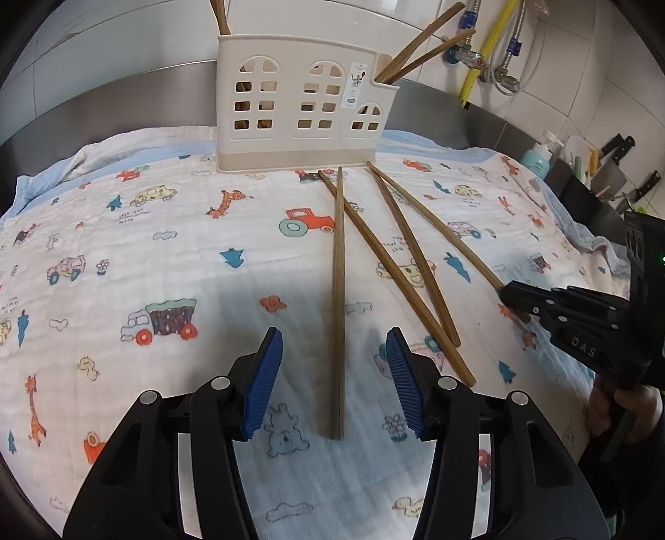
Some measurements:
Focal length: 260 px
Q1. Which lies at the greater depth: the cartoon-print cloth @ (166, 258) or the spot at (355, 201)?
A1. The spot at (355, 201)

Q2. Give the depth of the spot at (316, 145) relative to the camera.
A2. 24.7 cm

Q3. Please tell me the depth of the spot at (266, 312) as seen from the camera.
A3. 14.3 cm

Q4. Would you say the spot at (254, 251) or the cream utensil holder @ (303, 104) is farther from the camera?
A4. The cream utensil holder @ (303, 104)

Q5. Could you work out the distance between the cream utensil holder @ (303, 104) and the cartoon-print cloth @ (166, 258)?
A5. 18.3 cm

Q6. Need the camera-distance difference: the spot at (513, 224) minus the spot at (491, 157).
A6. -14.5 cm

